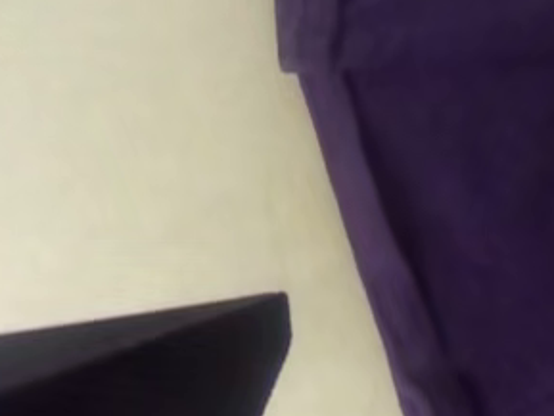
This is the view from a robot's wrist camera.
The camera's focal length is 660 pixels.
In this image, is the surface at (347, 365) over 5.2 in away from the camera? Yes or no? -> Yes.
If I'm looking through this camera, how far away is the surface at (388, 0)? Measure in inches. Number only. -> 10.7
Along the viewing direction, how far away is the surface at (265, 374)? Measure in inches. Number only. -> 4.2
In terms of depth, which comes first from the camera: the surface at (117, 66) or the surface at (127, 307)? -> surface at (127, 307)
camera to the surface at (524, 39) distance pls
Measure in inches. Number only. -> 10.3
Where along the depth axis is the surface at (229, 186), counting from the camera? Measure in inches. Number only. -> 9.9
